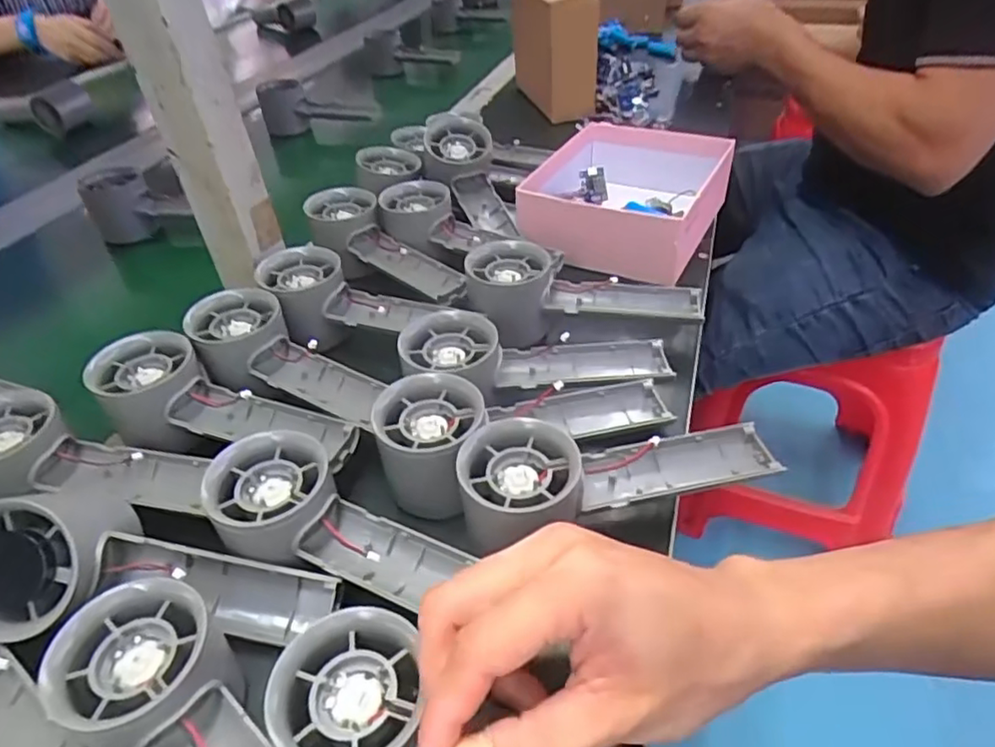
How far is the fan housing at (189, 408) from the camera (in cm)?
35.8
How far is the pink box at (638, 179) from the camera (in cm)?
57.8
